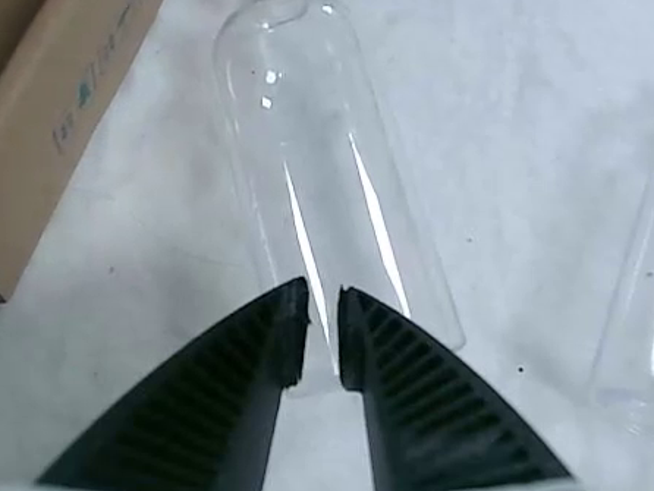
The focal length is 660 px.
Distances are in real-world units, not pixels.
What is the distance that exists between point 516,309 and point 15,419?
133 mm

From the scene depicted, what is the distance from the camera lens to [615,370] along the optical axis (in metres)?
0.192

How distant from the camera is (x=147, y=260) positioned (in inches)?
6.83

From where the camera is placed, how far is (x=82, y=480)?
8.6 cm

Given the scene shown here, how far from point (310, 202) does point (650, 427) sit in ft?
0.384

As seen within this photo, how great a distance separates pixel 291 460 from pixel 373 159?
8.7cm

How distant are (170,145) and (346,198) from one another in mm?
51

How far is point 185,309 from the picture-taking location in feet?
0.566

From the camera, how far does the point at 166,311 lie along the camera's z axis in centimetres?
17.1

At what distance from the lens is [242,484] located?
0.097 m

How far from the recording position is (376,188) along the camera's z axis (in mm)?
193

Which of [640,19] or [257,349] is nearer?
[257,349]

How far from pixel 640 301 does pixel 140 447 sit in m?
0.164

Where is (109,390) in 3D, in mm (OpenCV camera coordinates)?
(-52, 35, 163)

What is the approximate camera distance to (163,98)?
18.7cm

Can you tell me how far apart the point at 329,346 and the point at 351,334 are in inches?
1.87

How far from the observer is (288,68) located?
198mm

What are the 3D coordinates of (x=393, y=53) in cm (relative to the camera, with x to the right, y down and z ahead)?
(2.1, -6.1, 20.8)

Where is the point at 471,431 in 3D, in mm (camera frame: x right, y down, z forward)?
(21, 26, 94)
